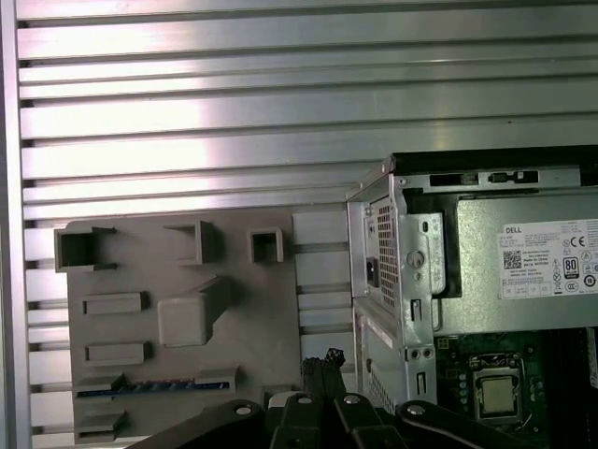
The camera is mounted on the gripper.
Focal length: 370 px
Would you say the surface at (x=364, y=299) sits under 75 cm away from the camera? Yes.
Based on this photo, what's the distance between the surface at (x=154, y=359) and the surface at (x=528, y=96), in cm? 45.2 cm or so.
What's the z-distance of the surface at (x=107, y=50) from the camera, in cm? It's about 36.5 cm away.
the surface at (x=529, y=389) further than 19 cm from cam Yes.
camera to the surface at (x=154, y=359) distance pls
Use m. It's 0.350 m away.
